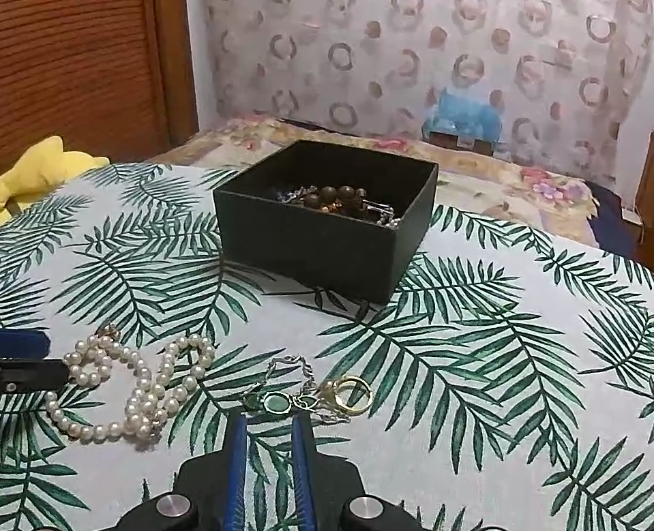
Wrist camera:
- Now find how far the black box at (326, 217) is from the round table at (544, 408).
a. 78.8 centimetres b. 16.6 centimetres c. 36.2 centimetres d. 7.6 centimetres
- b.
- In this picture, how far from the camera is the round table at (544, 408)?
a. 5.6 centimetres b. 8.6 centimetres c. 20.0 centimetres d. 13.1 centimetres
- c.
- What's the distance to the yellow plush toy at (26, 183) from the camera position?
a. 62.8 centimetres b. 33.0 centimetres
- a.
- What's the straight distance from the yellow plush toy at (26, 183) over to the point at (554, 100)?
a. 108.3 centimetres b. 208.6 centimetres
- b.
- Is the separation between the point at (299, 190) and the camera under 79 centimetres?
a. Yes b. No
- a.
